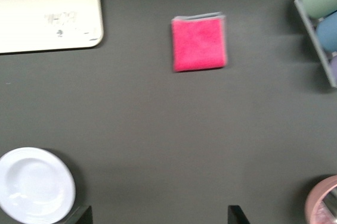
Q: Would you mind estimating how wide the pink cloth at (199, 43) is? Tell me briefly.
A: Maybe 11.9 centimeters.
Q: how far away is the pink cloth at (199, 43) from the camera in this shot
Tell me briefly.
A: Around 51.7 centimeters.
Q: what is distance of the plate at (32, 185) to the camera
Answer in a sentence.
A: Its depth is about 63.3 centimeters.
